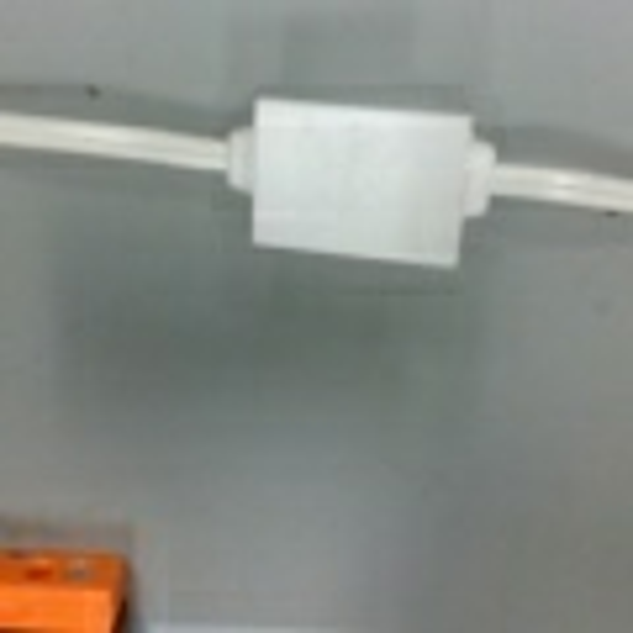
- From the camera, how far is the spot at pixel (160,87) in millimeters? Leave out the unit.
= 180
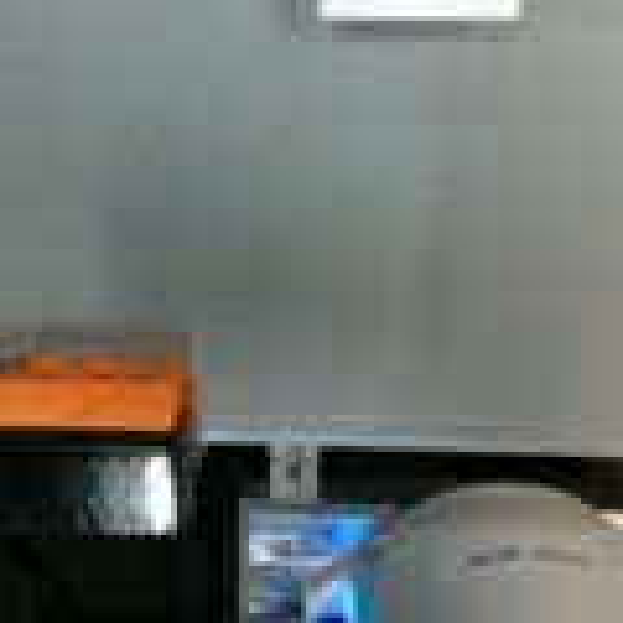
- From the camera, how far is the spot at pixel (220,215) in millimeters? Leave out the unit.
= 212
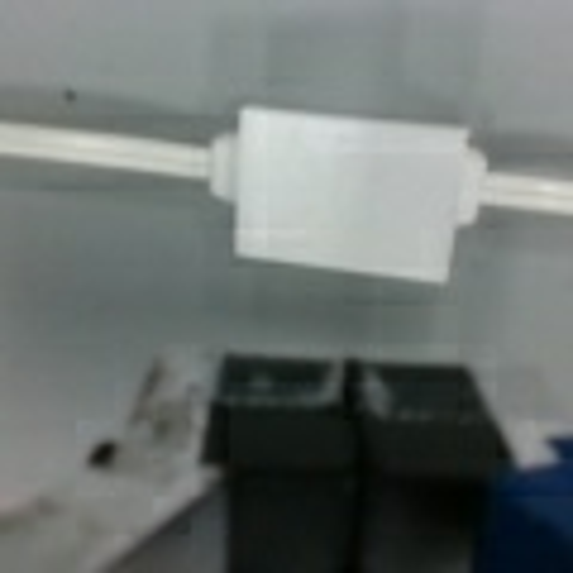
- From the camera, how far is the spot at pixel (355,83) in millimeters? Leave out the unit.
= 158
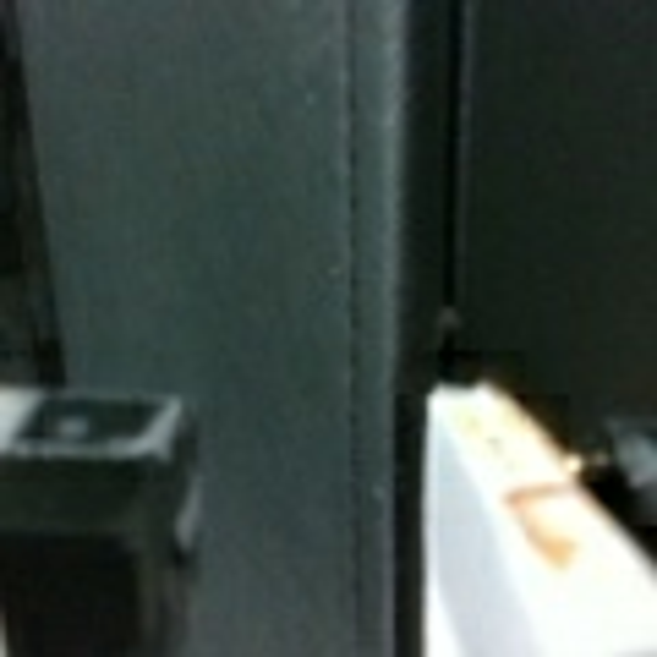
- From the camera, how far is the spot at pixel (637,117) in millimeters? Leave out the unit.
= 70
